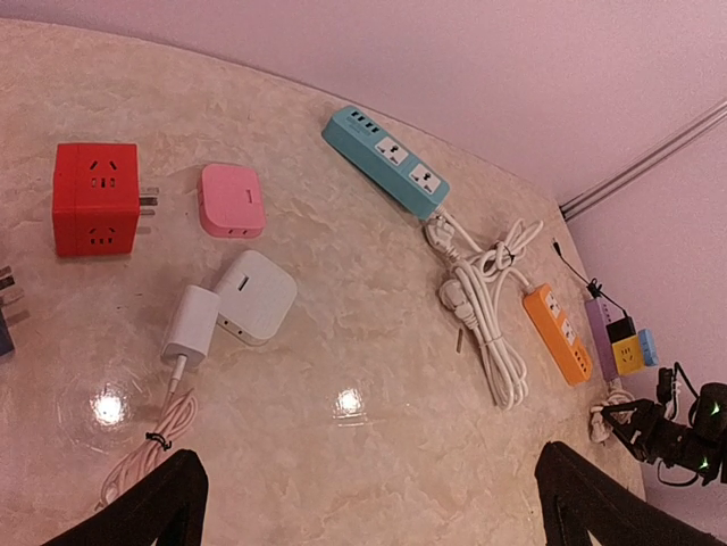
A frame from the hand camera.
Input: If the gripper's shell got scuffed by the white plug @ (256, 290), which side, left or right in the camera's view, would the scuff most likely be on?
Output: left
Input: To centre the red cube adapter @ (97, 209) by extending the frame, which side should I extend, left or right?
Output: left
Input: If a bug swapped left and right in a detector, which object would it wrongly call the right one, the white plug or the red cube adapter?
Output: the red cube adapter
